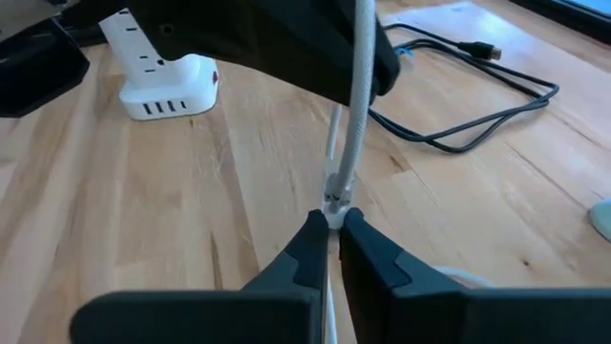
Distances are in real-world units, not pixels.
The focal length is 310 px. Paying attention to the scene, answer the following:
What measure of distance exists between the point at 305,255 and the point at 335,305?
116 millimetres

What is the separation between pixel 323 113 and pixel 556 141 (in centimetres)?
19.7

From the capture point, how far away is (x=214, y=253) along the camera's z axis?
19.7 centimetres

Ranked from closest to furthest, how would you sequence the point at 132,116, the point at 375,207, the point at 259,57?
the point at 259,57 < the point at 375,207 < the point at 132,116

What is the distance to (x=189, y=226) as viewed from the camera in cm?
21.1

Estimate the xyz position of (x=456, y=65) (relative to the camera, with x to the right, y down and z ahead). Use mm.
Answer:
(167, -119, 341)

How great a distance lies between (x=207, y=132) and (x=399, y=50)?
23.4 centimetres

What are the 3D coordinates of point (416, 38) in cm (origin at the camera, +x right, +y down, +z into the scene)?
(14.0, -16.9, 38.9)

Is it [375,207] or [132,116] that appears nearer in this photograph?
[375,207]

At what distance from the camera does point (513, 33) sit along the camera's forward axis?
1.278 ft

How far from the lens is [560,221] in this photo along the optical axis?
0.203 meters

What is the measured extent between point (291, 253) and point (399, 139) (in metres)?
0.212

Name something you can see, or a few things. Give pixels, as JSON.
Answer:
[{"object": "white USB cable", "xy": [355, 105]}]

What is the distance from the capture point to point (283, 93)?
1.039 ft

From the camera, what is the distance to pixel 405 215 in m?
0.211

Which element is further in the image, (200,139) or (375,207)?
(200,139)

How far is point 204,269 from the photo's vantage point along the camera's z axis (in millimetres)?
189

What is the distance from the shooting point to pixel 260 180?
23.8cm
